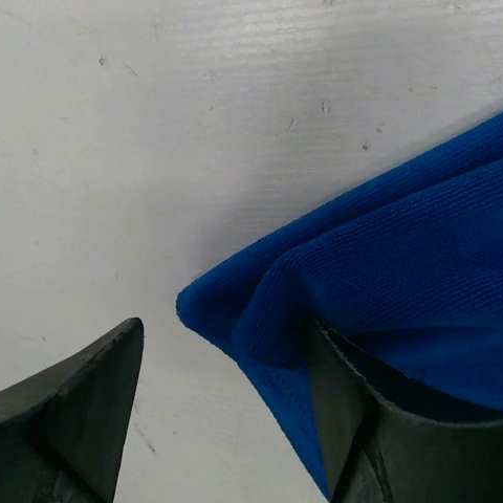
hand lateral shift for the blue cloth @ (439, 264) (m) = right 0.067
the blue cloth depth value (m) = 0.124
